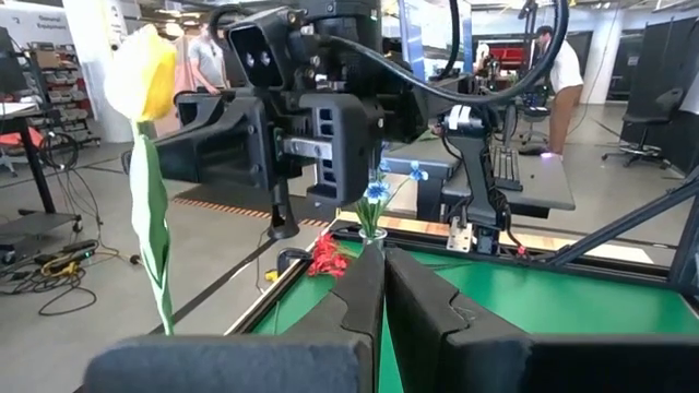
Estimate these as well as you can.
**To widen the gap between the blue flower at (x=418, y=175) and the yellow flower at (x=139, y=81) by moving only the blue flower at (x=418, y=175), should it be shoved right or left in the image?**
right

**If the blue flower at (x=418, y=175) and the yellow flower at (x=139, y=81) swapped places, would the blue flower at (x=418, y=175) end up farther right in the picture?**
no

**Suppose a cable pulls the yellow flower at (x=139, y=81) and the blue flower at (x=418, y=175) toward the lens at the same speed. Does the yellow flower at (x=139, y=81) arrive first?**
yes

